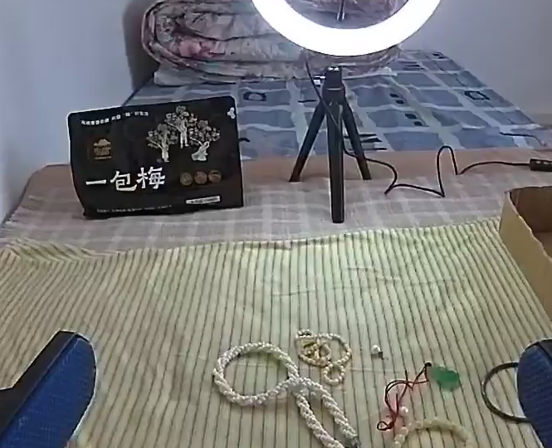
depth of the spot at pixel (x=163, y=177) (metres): 0.664
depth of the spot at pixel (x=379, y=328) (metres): 0.463
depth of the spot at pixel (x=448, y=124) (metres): 1.010
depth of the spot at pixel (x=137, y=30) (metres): 1.361
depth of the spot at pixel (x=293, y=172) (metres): 0.760
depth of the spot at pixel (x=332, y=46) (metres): 0.608
